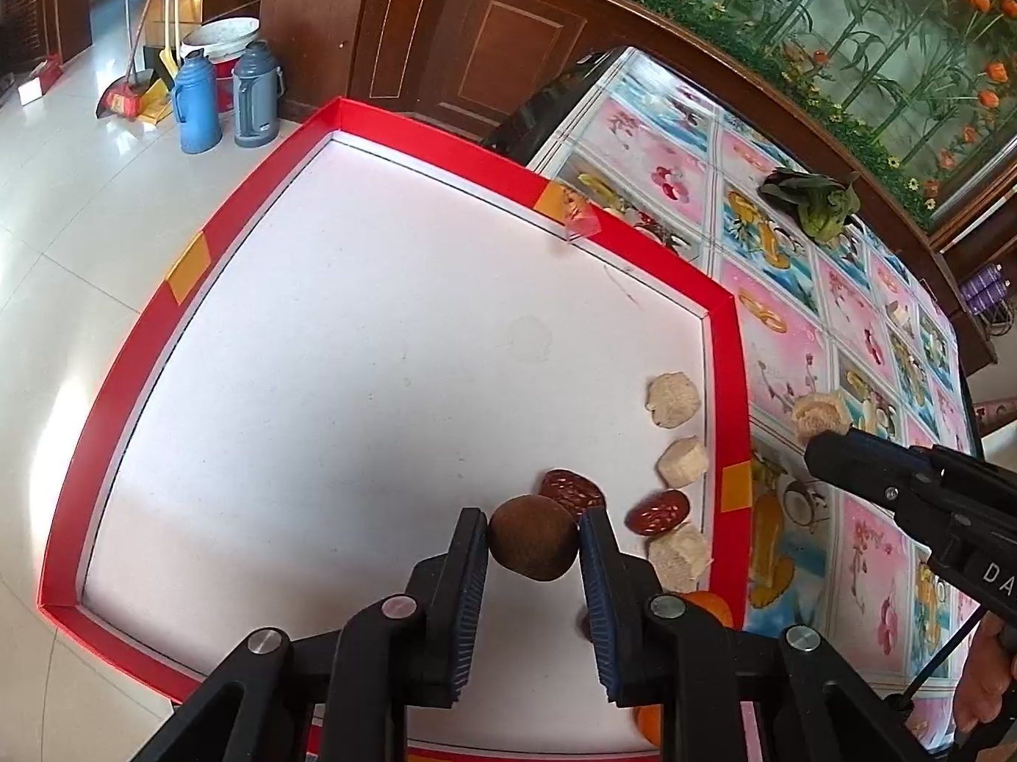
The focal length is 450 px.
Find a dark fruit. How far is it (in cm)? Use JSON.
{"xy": [531, 530], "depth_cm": 11.3}
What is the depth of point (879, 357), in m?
0.387
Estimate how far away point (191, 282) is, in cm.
13.2
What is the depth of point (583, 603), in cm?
16.7
